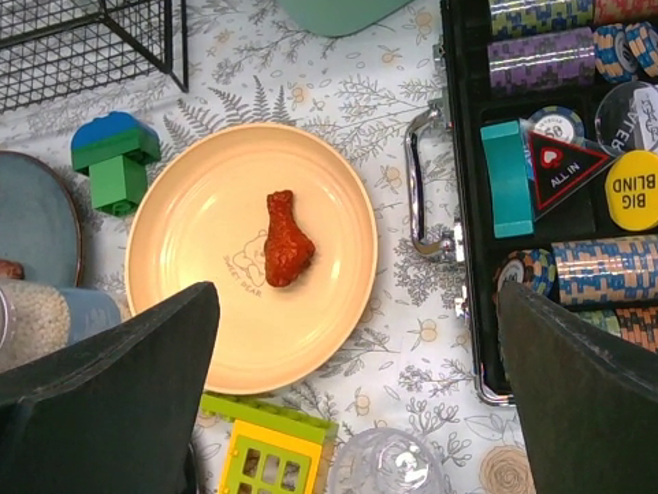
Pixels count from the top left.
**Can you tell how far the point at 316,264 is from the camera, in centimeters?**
39.9 cm.

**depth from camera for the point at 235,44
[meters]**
I'd estimate 0.464 m.

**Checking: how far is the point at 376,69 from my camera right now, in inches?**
16.5 in, roughly.

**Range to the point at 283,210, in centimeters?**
It's about 40.0 cm away.

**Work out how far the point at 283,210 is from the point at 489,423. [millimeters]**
That's roughly 205 mm.

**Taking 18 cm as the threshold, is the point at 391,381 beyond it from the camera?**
Yes

